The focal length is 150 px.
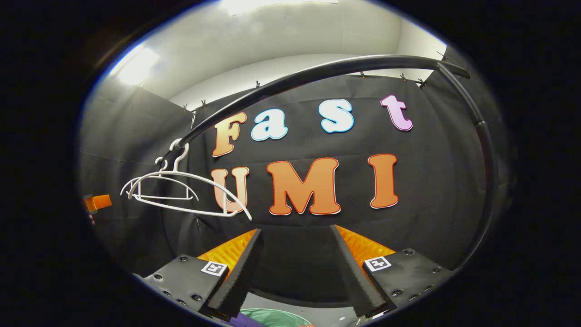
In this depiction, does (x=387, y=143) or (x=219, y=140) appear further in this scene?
(x=219, y=140)

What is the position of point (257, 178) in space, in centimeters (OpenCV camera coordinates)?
(-20.4, 7.6, 84.9)

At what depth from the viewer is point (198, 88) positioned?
1.836 meters

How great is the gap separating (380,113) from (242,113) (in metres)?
0.997

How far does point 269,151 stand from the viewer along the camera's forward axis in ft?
2.848

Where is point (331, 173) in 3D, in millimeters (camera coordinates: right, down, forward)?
(202, 36, 714)

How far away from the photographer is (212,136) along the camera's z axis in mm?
1081

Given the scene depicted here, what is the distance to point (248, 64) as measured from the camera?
1770mm

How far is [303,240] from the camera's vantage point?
69.7 cm

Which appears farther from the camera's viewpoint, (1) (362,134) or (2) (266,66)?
(2) (266,66)

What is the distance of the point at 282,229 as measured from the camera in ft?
2.448

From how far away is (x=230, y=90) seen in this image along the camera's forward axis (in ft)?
5.250

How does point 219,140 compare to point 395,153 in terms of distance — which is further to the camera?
point 219,140

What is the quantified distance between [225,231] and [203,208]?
0.285 meters

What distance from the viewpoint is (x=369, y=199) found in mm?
630

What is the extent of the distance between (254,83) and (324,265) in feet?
7.124

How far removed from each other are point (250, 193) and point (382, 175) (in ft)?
2.470
